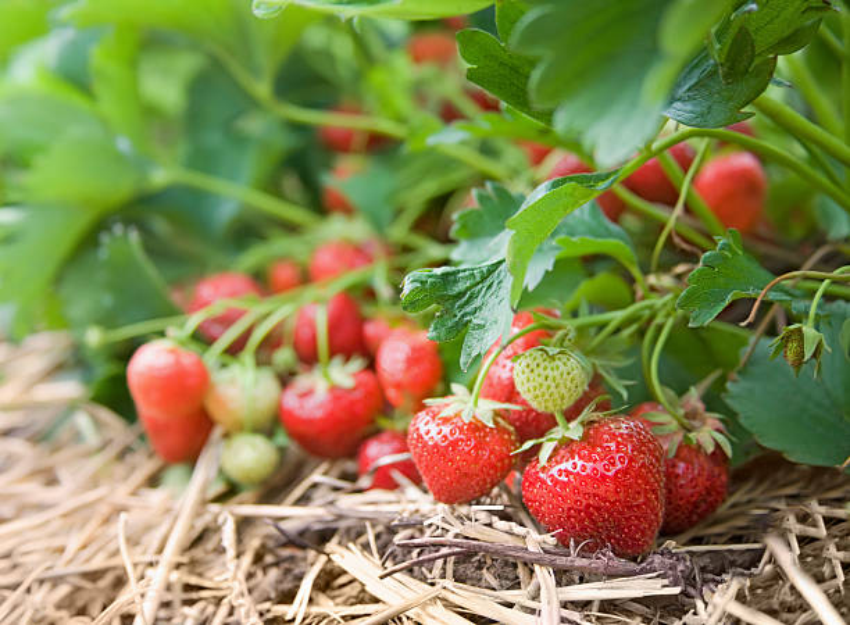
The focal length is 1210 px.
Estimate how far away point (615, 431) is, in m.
0.301
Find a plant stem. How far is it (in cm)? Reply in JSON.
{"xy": [243, 196], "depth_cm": 46.8}
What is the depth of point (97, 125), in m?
0.483
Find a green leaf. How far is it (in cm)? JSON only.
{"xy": [547, 217], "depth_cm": 28.0}
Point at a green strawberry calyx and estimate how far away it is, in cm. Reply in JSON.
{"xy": [567, 429], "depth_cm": 30.4}
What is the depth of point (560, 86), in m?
0.234
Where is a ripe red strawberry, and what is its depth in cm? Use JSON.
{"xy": [600, 488], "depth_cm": 29.5}
